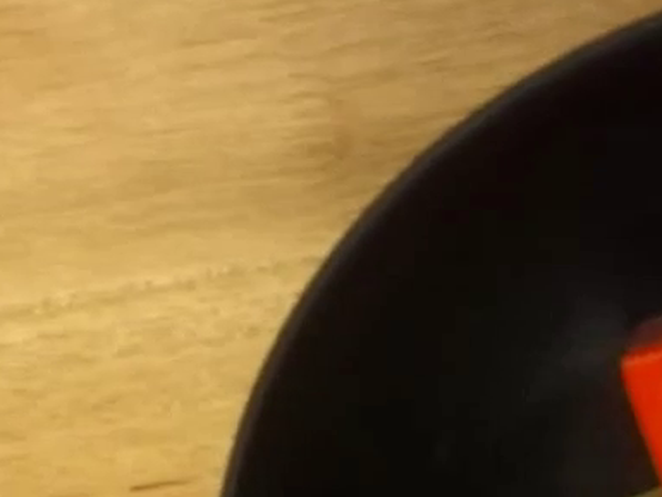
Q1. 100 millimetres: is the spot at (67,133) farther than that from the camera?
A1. yes

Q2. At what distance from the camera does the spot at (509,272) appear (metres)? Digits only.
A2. 0.19

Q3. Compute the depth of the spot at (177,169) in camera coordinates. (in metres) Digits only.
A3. 0.23

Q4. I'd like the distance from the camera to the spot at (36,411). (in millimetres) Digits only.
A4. 242

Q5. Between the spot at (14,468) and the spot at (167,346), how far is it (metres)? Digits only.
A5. 0.04

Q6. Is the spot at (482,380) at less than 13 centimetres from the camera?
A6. no

